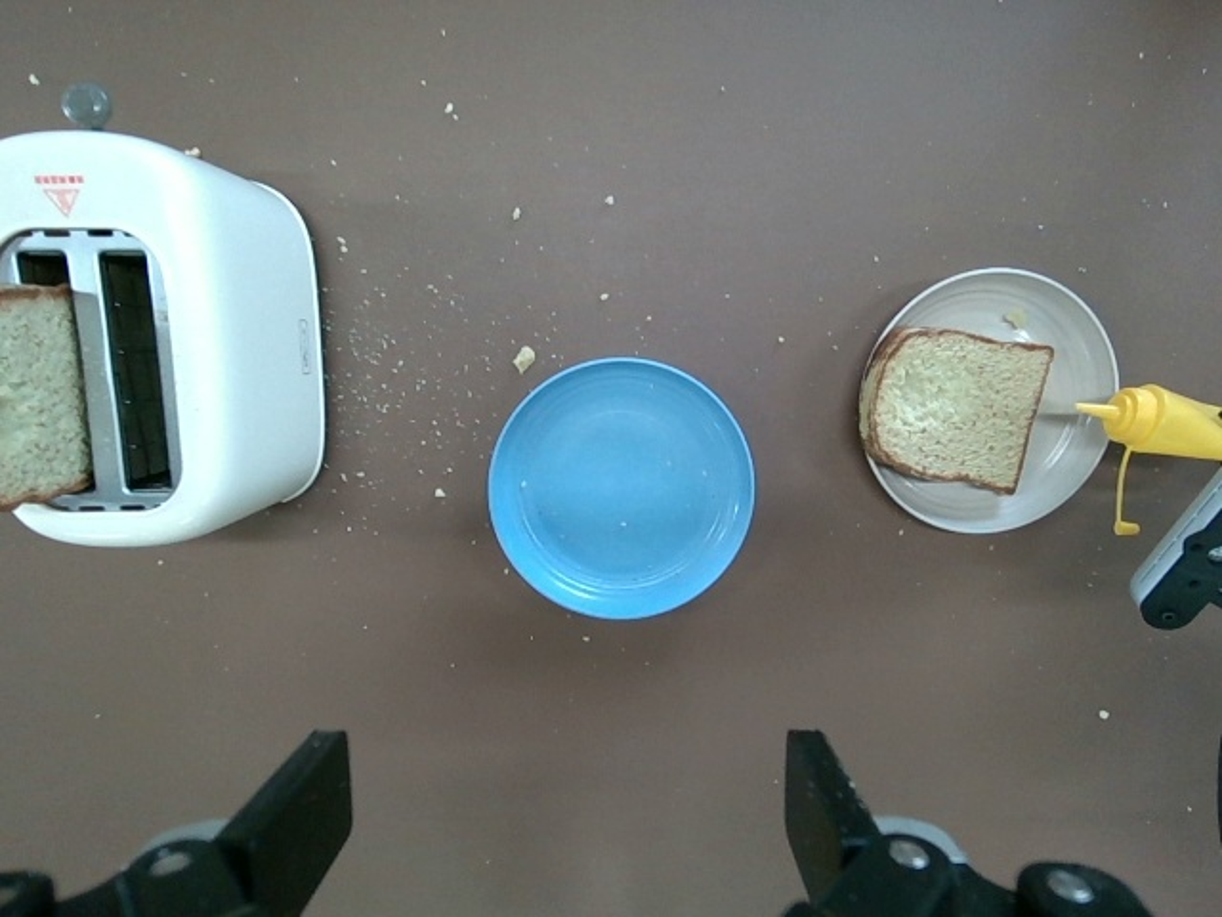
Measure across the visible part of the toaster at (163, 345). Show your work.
Real size ≈ 21.1 cm
Opposite edges: (150, 142), (176, 540)
Apparent size = √((176 - 150)² + (540 - 142)²) = 399 px
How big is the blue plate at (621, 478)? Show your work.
Real size ≈ 19.6 cm
Opposite edges: (489, 488), (753, 488)
Apparent size = 753 - 489 = 264 px
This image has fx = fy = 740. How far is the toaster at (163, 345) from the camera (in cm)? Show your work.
Depth = focal length × real size / apparent size = 740 × 21.1 / 399 = 39.1 cm
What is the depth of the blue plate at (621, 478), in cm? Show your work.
Depth = focal length × real size / apparent size = 740 × 19.6 / 264 = 54.9 cm
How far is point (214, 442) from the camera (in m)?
0.402
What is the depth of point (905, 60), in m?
0.527
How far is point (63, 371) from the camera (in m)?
0.388
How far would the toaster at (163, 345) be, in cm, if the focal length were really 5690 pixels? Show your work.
Depth = focal length × real size / apparent size = 5690 × 21.1 / 399 = 300.9 cm
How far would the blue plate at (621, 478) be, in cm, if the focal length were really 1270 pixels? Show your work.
Depth = focal length × real size / apparent size = 1270 × 19.6 / 264 = 94.3 cm
